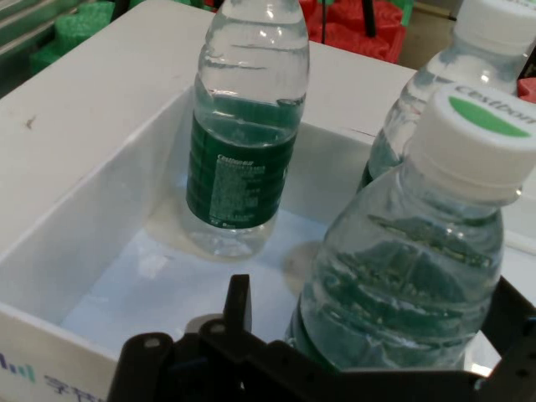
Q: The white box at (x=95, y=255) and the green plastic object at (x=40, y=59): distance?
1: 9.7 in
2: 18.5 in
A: 2
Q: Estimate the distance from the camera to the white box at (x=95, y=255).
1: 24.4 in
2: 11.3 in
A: 2
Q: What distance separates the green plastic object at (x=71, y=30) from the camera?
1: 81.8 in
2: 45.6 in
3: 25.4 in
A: 3
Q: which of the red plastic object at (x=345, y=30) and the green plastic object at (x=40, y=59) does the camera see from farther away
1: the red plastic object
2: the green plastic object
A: 1
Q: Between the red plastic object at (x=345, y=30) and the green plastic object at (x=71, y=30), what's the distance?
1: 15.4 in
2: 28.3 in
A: 1
